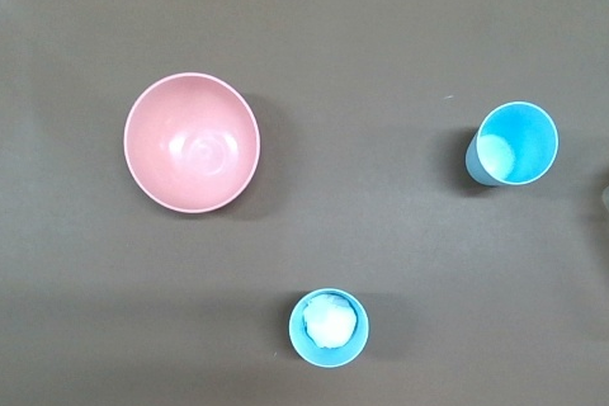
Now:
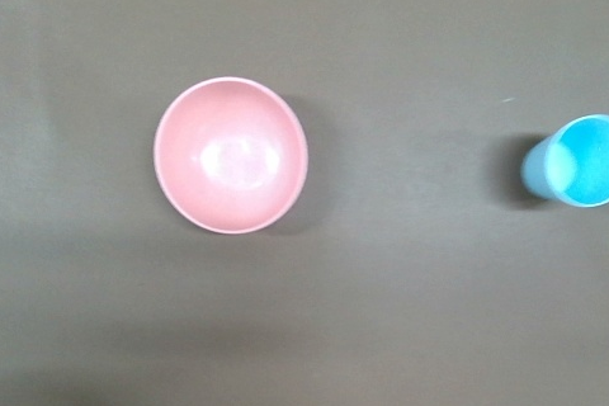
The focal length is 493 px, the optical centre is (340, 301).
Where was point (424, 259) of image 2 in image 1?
[375, 243]
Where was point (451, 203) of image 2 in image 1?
[399, 190]
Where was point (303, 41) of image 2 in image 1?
[263, 45]
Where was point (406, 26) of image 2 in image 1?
[355, 32]
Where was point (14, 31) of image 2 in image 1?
[7, 38]
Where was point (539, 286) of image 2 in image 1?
[486, 268]
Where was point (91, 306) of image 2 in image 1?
[66, 286]
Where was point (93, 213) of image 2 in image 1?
[71, 200]
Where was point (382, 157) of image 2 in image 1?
[335, 149]
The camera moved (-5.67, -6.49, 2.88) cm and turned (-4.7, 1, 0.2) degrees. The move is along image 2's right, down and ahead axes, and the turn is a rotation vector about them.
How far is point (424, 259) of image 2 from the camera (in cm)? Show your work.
Match in image 1: (375, 243)
Lens distortion: small
Without the rotation = (375, 243) rotated by (4.7, -1, -0.2) degrees = (366, 201)
Shift in x = 366 - 424 = -58 px
Pixels from centre = 366 - 340 = 26 px
Depth = (focal length × move right - pixels from centre × move ahead) / shift = (493 × (-5.67) - 26 × 2.88) / (-58) = (-2795.31 - 74.88) / (-58) = -2870.19 / (-58) = 49.5 cm
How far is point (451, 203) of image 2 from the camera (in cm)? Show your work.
Match in image 1: (399, 190)
Lens distortion: small
Without the rotation = (399, 190) rotated by (4.7, -1, -0.2) degrees = (391, 147)
Shift in x = 391 - 451 = -60 px
Pixels from centre = 391 - 340 = 51 px
Depth = (focal length × move right - pixels from centre × move ahead) / shift = (493 × (-5.67) - 51 × 2.88) / (-60) = (-2795.31 - 146.88) / (-60) = -2942.19 / (-60) = 49.0 cm
